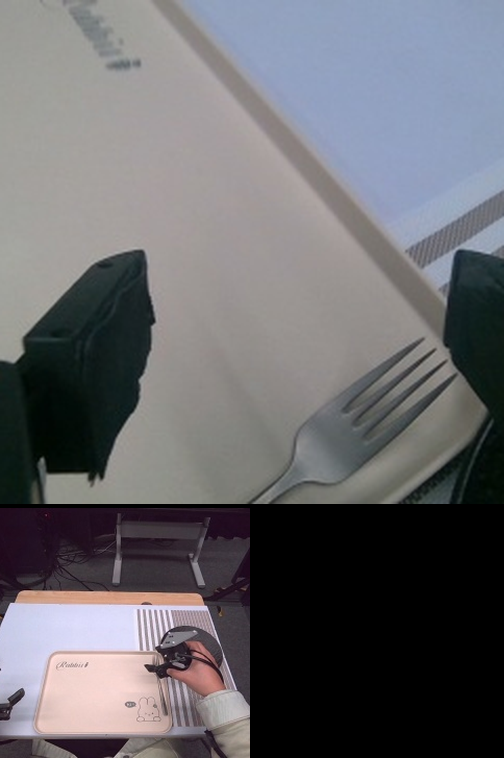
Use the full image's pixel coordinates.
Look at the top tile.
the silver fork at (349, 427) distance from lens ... 7 in.
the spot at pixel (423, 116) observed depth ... 10 in.
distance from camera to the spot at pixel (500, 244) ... 8 in.
